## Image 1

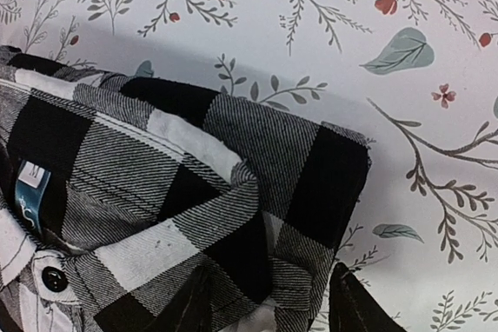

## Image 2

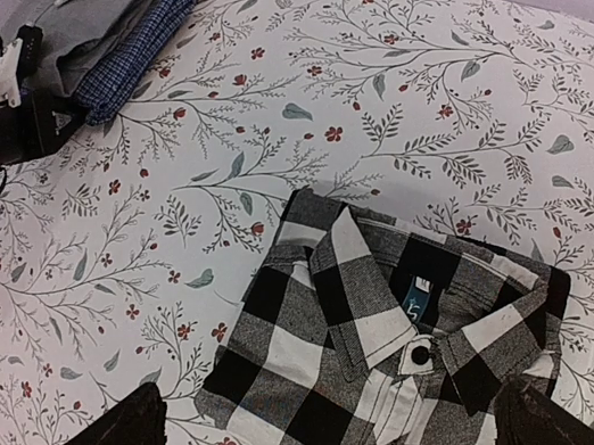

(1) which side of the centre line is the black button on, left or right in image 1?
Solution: left
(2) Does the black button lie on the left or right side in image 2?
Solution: right
